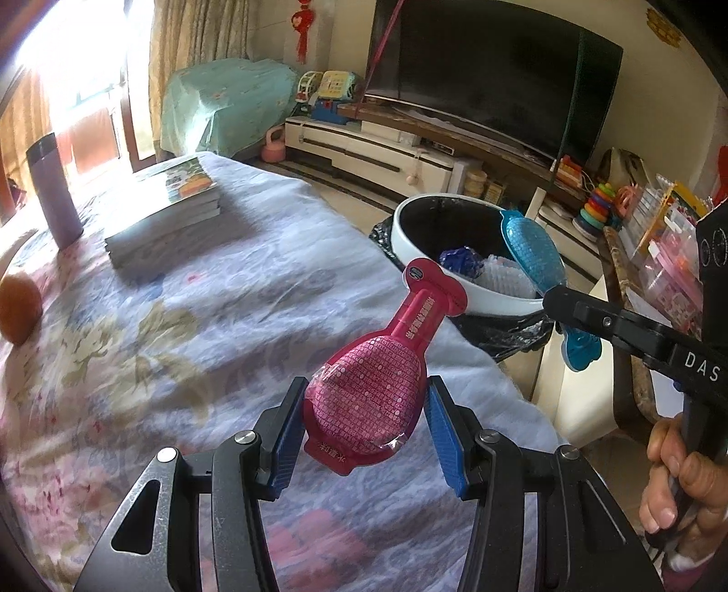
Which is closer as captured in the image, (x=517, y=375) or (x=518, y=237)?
(x=518, y=237)

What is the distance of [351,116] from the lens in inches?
48.43

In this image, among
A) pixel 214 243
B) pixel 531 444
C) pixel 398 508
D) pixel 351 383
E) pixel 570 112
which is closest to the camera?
pixel 351 383

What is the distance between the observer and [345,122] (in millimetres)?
1344

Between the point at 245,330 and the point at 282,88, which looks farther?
the point at 282,88

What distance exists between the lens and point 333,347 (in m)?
0.196

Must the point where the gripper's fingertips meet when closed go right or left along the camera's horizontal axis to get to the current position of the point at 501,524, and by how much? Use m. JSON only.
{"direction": "right", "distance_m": 0.029}

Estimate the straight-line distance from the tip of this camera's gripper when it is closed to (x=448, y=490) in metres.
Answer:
0.088

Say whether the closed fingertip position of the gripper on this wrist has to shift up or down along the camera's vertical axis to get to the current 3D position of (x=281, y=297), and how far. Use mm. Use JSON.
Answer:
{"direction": "up", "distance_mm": 47}

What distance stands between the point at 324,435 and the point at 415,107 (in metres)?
1.588

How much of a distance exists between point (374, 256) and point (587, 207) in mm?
1118

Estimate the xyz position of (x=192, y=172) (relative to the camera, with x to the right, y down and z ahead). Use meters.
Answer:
(-0.270, -0.216, 0.334)

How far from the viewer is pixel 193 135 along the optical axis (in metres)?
1.319

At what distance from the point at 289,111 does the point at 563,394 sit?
208.7 centimetres

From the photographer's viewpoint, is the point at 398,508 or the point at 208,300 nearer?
the point at 398,508

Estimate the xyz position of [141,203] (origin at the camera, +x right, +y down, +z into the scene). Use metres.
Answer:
(-0.307, -0.148, 0.270)

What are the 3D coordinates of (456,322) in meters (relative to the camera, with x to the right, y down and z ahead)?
(0.075, 0.008, 0.235)

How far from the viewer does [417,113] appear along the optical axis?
114.2 cm

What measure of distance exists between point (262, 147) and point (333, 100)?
23.17 inches

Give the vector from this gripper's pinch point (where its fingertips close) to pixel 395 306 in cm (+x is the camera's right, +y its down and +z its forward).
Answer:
(2.2, -4.0, 9.3)

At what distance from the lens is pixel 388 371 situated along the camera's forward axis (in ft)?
0.350

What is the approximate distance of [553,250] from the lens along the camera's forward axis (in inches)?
5.42

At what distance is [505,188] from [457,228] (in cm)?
99.6

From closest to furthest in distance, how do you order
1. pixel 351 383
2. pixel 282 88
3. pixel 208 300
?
pixel 351 383 → pixel 208 300 → pixel 282 88

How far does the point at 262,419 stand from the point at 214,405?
0.101 m

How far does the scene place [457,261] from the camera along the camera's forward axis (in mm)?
238

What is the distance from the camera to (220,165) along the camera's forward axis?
40.9 cm
